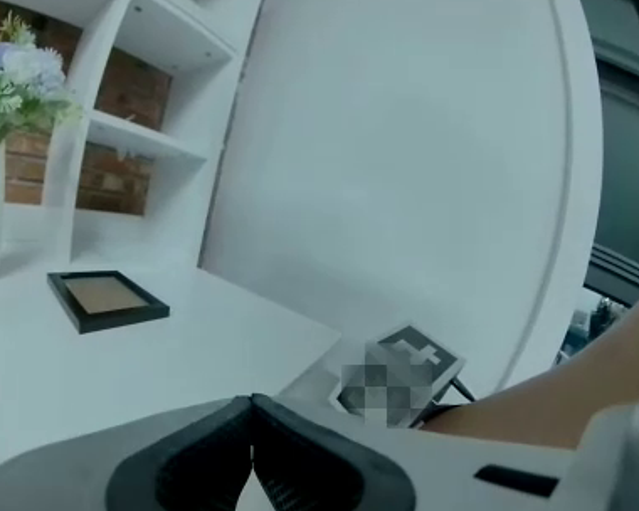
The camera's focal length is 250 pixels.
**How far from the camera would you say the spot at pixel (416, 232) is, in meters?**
Around 0.657 meters.

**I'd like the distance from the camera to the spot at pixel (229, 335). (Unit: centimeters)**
Around 28.3 centimeters.

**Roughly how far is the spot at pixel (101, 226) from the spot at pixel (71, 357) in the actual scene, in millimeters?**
Around 473 millimeters.

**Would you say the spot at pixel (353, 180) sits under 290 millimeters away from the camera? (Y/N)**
N.

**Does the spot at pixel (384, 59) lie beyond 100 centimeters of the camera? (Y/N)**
N.

